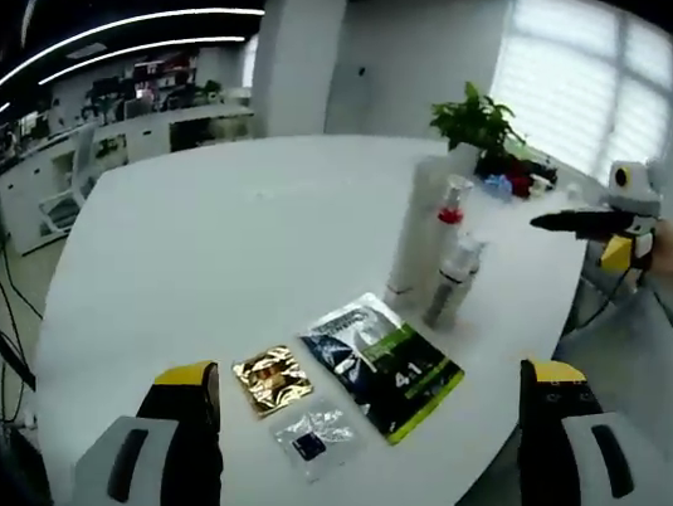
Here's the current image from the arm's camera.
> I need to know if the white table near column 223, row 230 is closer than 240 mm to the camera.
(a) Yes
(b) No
b
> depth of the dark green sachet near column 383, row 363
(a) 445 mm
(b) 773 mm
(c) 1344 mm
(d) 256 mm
d
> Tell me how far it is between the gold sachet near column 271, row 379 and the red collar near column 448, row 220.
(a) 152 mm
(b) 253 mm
b
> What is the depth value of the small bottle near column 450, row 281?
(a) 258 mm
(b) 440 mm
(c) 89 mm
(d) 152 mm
a
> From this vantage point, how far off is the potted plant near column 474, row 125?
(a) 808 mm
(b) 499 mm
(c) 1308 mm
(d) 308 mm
a
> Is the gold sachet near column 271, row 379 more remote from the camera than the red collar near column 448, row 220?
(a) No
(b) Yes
a
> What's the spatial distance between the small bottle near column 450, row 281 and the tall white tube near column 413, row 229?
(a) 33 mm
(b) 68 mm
b
